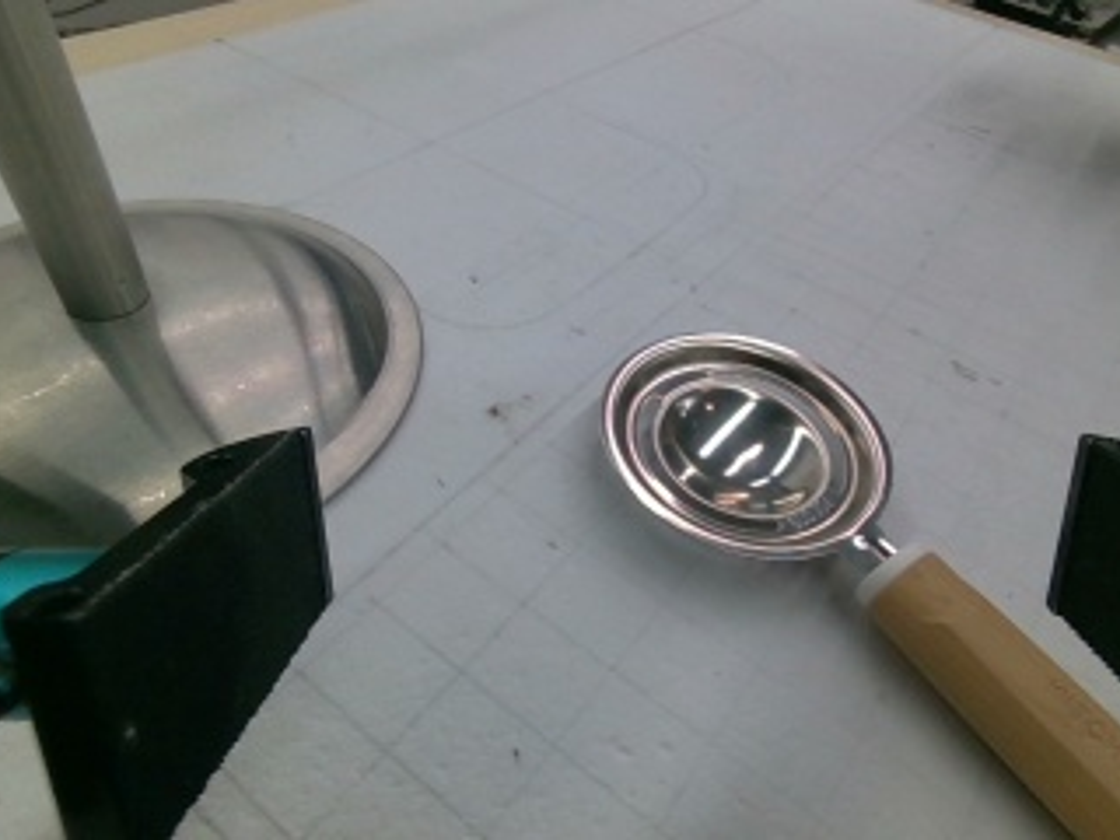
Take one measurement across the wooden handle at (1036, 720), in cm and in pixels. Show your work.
Physical size ≈ 2.0 cm
Edges: (1001, 758), (1073, 682)
Size in pixels = √((1073 - 1001)² + (758 - 682)²) = 105 px
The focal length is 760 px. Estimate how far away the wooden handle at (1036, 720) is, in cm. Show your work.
Depth = focal length × physical size / size in pixels = 760 × 2.0 / 105 = 14.5 cm
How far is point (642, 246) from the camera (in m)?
0.270
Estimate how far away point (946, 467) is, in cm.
21.1
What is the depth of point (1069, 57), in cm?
51.4
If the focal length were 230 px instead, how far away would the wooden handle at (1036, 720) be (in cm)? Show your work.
Depth = focal length × physical size / size in pixels = 230 × 2.0 / 105 = 4.4 cm
